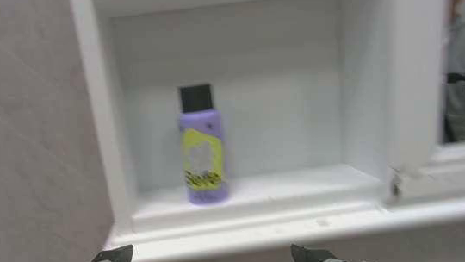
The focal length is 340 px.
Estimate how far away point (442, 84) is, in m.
0.306
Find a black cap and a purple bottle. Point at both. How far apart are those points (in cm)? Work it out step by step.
Black cap: pixel (196, 97), depth ~ 33.2 cm
Purple bottle: pixel (200, 119), depth ~ 33.0 cm
Gap across the image ~ 2.2 cm
Depth gap = 33.2 - 33.0 = 0.2 cm
Total distance = sqrt(gap across the image**2 + depth gap**2) = sqrt(2.2**2 + 0.2**2) = 2.2 cm
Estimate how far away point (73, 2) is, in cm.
28.8
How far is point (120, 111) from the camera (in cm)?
36.4
